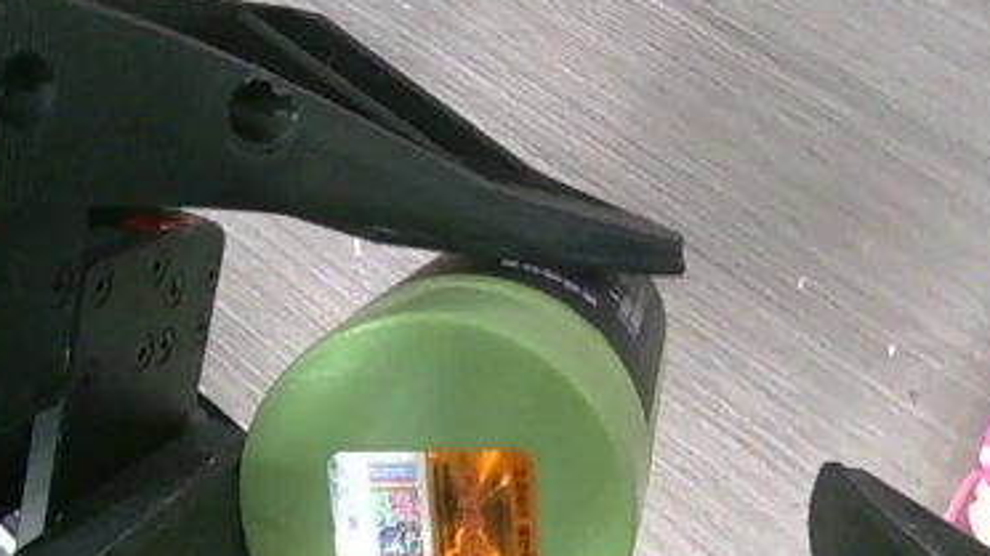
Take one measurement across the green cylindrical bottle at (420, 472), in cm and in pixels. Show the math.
Actual span ≈ 4.8 cm
Edge pixels: (246, 453), (643, 497)
Span in pixels = sqrt((643 - 246)^2 + (497 - 453)^2) = 399 px
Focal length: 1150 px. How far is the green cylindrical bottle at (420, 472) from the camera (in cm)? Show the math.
Depth = focal length * actual span / span in pixels = 1150 * 4.8 / 399 = 13.8 cm
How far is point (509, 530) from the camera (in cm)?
13.8
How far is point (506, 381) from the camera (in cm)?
13.3
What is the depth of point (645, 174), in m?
0.382
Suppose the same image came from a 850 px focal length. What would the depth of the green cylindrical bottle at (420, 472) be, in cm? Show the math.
Depth = focal length * actual span / span in pixels = 850 * 4.8 / 399 = 10.2 cm
